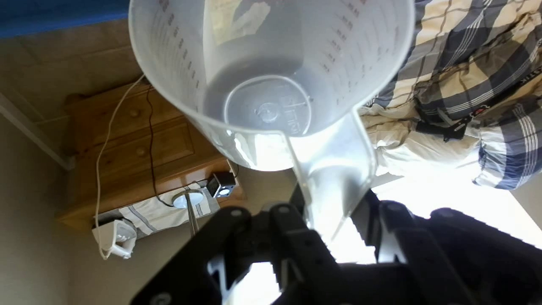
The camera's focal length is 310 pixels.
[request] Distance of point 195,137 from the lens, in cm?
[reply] ~139.5 centimetres
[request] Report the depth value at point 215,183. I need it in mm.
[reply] ~1368 millimetres
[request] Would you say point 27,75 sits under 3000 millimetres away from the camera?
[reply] yes
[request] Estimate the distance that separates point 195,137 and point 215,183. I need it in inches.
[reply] ~9.0 inches
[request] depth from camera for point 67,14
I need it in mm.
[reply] ~359 millimetres
